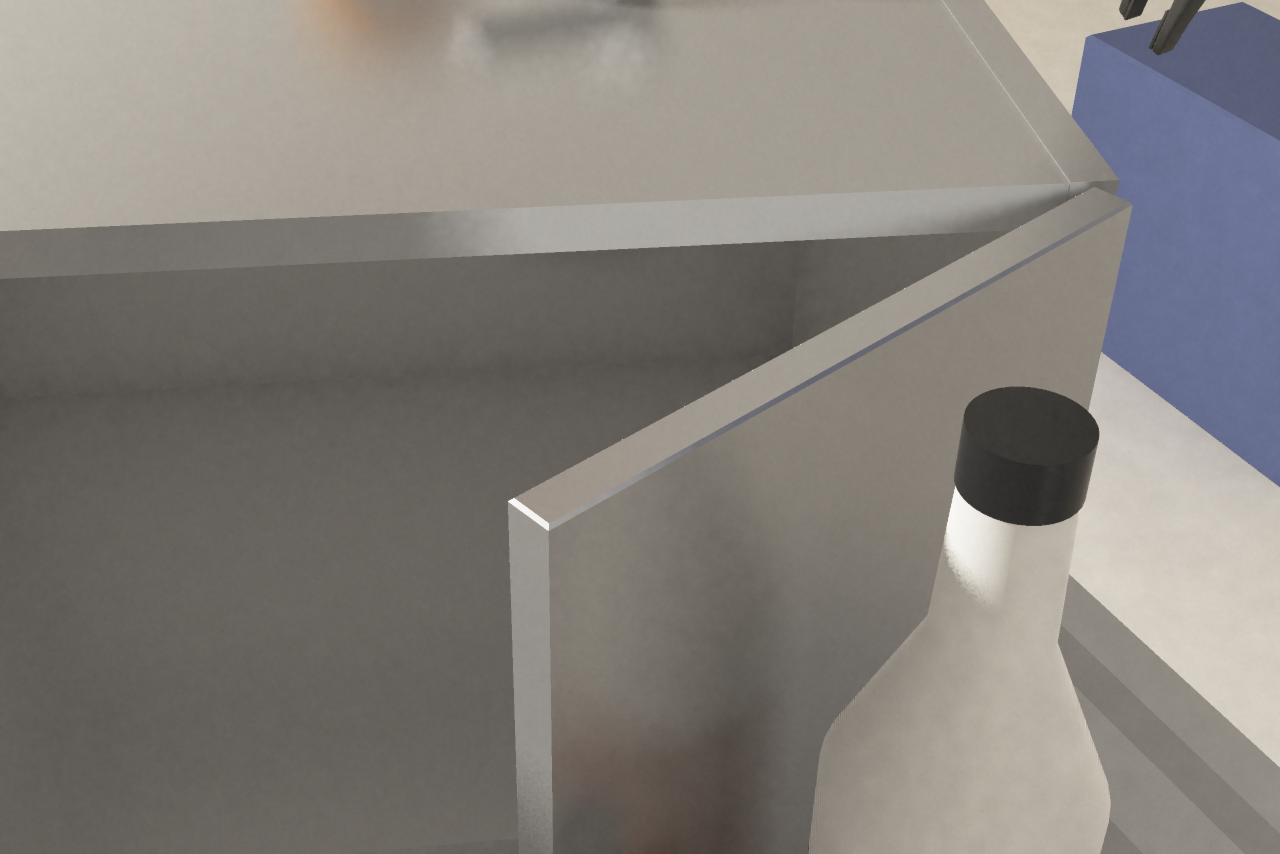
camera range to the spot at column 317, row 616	746 millimeters
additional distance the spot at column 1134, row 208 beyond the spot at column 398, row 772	1354 millimeters
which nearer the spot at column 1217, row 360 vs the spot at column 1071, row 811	The spot at column 1071, row 811
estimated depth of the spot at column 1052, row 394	392 millimeters
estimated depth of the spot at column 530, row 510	379 millimeters
